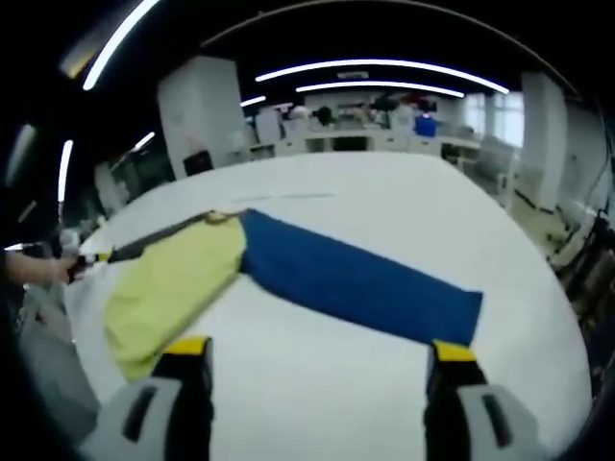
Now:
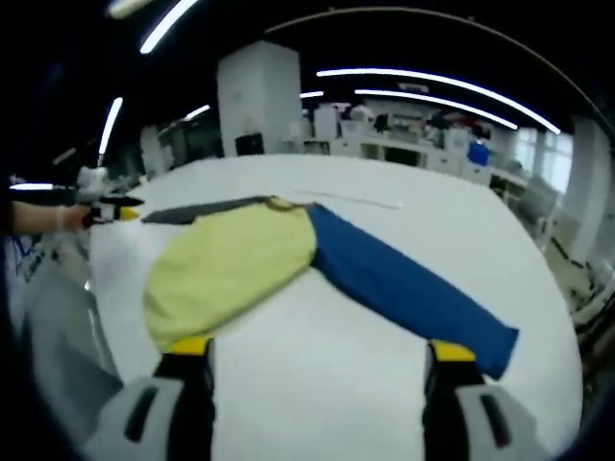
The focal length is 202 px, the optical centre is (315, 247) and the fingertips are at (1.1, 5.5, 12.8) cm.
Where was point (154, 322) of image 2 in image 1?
[114, 352]
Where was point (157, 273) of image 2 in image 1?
[112, 307]
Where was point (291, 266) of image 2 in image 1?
[221, 276]
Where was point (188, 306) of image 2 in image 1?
[138, 332]
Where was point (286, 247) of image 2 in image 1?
[218, 258]
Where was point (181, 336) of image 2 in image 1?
[136, 360]
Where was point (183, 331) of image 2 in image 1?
[136, 356]
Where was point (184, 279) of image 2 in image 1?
[133, 308]
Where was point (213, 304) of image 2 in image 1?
[158, 326]
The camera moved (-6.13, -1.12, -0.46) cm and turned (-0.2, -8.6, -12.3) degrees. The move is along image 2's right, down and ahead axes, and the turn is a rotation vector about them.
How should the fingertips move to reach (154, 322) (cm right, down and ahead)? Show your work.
Match in image 1: (114, 352)
Lens distortion: too large to triangulate
Estimated depth ~ 16.8 cm
Right of the camera ~ -18.9 cm
Down from the camera ~ 8.8 cm
Offset = (right, down, depth) - fingertips = (-18.9, 8.8, 16.8) - (1.1, 5.5, 12.8) = (-20.0, 3.3, 4.0) cm
Between the fingers? no
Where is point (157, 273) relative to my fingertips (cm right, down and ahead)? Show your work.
Match in image 1: (112, 307)
Lens distortion: noticeable, but triangulation still works here
Without the rotation = (112, 307) rotated by (0.2, 8.6, 12.3) degrees = (159, 263)
Shift in y = 263 - 273 = -10 px
Pixels from centre = 263 - 247 = 16 px
Depth = (focal length * move down - pixels from centre * move ahead) / shift = (202 * (-1.12) - 16 * (-0.46)) / (-10) = (-226.24 - (-7.36)) / (-10) = -218.88 / (-10) = 21.9 cm
Right of the camera ~ -22.5 cm
Down from the camera ~ 3.7 cm
Offset = (right, down, depth) - fingertips = (-22.5, 3.7, 21.9) - (1.1, 5.5, 12.8) = (-23.6, -1.8, 9.1) cm
Between the fingers? no
